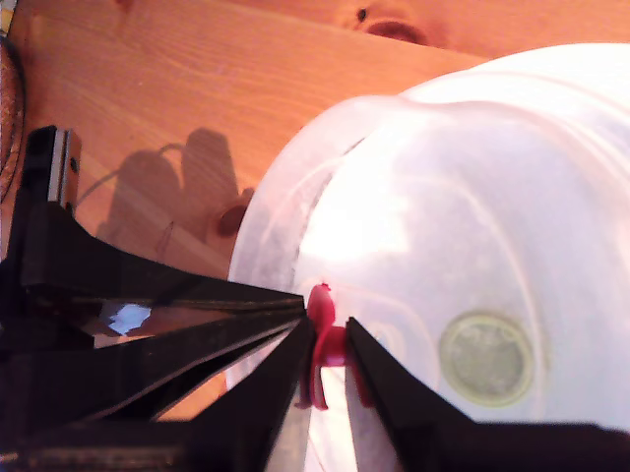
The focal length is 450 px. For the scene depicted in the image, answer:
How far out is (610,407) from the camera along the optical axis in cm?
14.9

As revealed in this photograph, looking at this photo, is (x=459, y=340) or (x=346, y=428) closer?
(x=459, y=340)

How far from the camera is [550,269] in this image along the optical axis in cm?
16.2

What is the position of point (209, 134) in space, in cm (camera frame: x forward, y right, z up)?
(27.9, -7.0, 6.4)

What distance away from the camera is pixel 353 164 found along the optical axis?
0.632 feet

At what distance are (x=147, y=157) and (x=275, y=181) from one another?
0.470 ft

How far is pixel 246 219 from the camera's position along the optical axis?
0.225m

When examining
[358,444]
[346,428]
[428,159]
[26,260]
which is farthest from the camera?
[346,428]

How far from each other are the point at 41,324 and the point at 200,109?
0.608ft

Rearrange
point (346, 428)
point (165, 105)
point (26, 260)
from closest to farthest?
point (26, 260), point (346, 428), point (165, 105)

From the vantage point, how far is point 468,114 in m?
0.163

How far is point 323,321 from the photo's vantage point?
0.397 ft

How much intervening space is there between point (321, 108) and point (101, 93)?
0.215 m

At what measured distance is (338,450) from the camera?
8.11 inches

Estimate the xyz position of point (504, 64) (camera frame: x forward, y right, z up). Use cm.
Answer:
(16.2, 6.6, 6.2)

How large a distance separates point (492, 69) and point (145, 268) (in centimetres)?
13.9

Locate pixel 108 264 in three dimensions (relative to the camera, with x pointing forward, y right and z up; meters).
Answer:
(0.140, -0.066, -0.009)

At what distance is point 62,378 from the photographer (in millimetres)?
119

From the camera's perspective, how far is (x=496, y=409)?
0.575ft

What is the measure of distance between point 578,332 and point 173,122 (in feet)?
0.854

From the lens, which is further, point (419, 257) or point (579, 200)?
point (419, 257)

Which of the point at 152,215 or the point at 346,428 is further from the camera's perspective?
the point at 152,215

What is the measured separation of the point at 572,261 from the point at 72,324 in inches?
6.75
